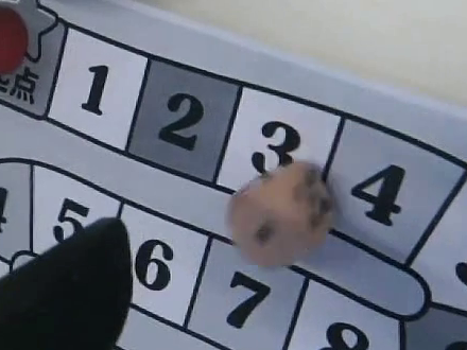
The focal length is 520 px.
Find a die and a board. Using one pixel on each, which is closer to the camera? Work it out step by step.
Die: at (281, 212), depth: about 18.8 cm
Board: at (137, 114), depth: about 23.3 cm
Comparison: 18.8 < 23.3
Closer: die
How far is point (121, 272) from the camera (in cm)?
12.1
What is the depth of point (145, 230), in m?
0.235
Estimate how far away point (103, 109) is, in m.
0.239
